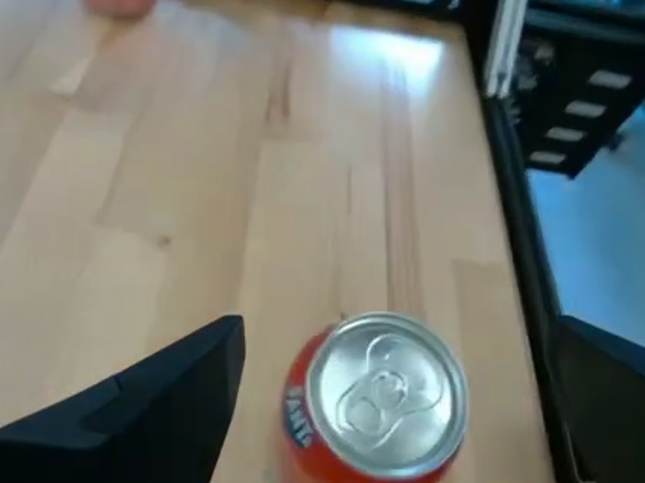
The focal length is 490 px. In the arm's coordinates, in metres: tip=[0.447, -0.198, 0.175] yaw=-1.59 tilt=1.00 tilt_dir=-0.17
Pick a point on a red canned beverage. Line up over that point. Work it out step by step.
Red canned beverage: at (370, 429)
Spot straight below the gripper: (341, 411)
Offset right in the picture ≈ 0.009 m
Offset up in the picture ≈ -0.006 m
Picture right, in the arm's axes = (cos(yaw), sin(yaw)) = (cos(-1.59), sin(-1.59)) = (-0.019, -1.000)
Picture up, in the arm's axes = (-sin(yaw), cos(yaw)) = (1.000, -0.019)
Move = offset right * picture right + offset up * picture up = 0.009 * (-0.019, -1.000) + (-0.006) * (1.000, -0.019) = (-0.006, -0.009) m
New position = tip + move = (0.447, -0.198) + (-0.006, -0.009) = (0.441, -0.207) m
Length of the move = sqrt((-0.006)^2 + (-0.009)^2) = 0.011 m
Already lined up (within 0.02 m)? 0.011 < 0.02, so yes
